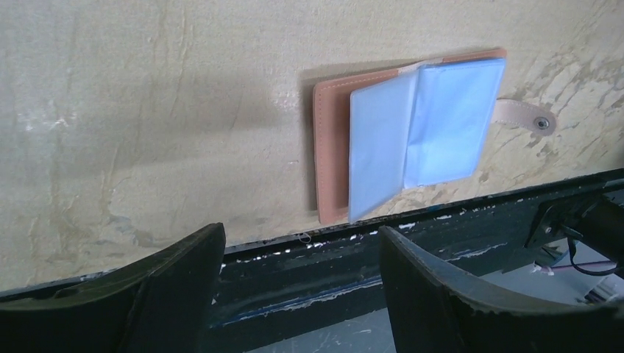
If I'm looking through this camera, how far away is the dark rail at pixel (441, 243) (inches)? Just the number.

13.0

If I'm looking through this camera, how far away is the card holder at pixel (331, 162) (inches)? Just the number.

8.3

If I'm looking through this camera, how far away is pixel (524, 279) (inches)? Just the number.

18.5

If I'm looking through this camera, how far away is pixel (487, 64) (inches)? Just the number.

8.3

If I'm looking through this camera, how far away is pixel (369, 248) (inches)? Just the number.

11.2

